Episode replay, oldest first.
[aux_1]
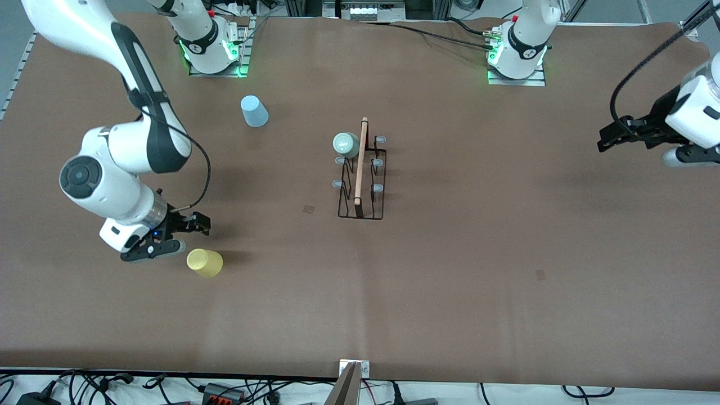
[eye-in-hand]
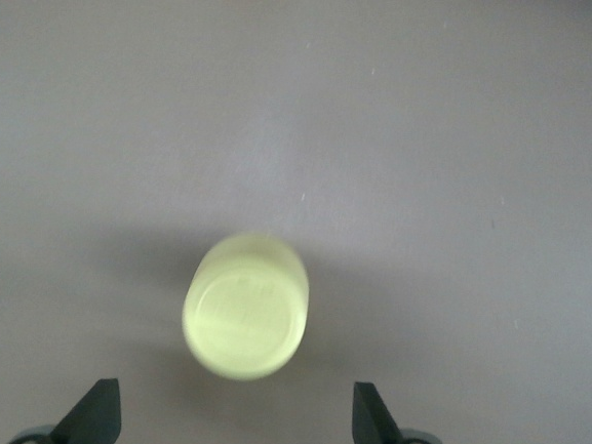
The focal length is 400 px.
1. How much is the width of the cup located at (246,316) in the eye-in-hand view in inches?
2.2 inches
